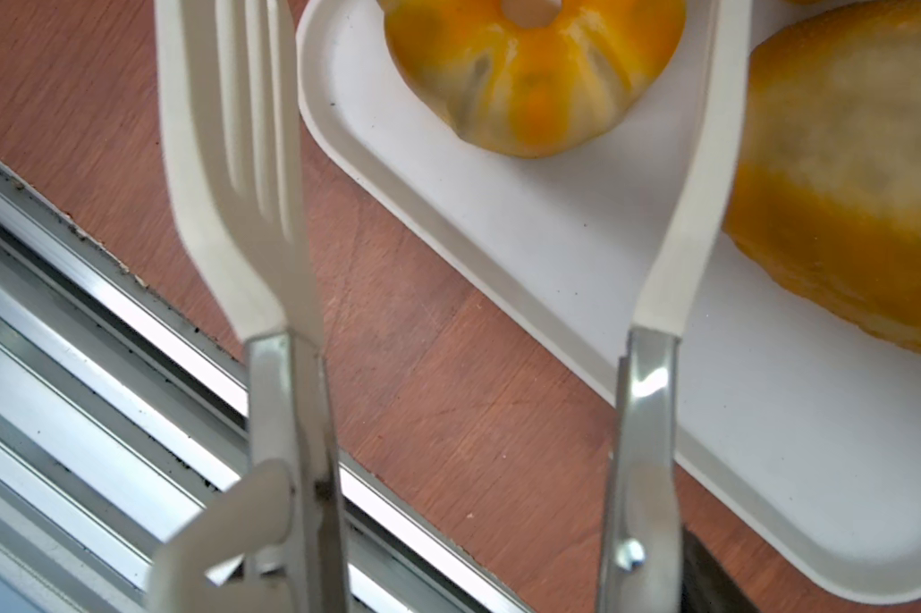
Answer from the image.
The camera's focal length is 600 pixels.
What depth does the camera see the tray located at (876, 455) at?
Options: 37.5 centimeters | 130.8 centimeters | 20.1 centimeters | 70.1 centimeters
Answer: 20.1 centimeters
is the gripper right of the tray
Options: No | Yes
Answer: No
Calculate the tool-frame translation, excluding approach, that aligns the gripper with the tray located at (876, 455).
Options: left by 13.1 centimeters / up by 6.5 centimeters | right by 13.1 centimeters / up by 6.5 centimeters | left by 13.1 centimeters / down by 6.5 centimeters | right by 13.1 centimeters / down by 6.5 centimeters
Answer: right by 13.1 centimeters / down by 6.5 centimeters
